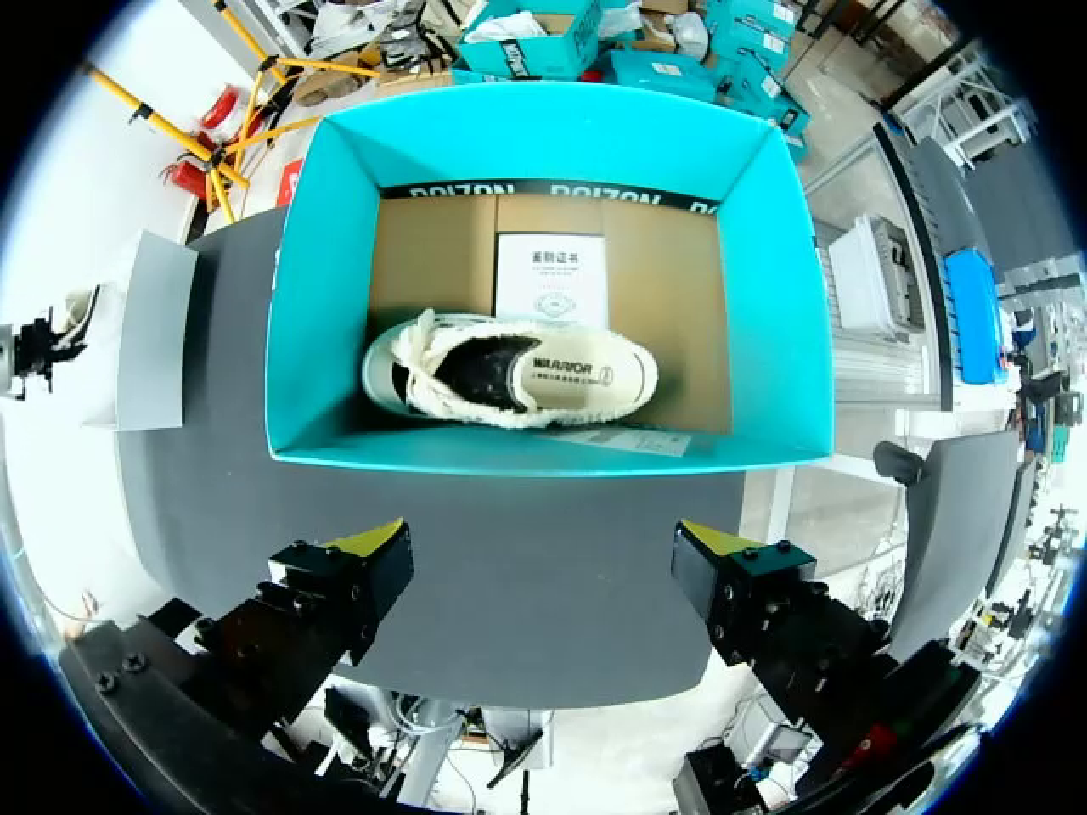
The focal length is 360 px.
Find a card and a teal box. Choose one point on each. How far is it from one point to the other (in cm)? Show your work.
Card: at (547, 279), depth ~ 34.5 cm
Teal box: at (321, 308), depth ~ 25.3 cm
Offset across the image ~ 19.6 cm
Depth offset = 34.5 - 25.3 = 9.2 cm
Total distance = sqrt(offset across the image**2 + depth offset**2) = sqrt(19.6**2 + 9.2**2) = 21.7 cm
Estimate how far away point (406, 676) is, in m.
0.352
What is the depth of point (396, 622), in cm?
35.0
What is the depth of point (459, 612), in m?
0.350
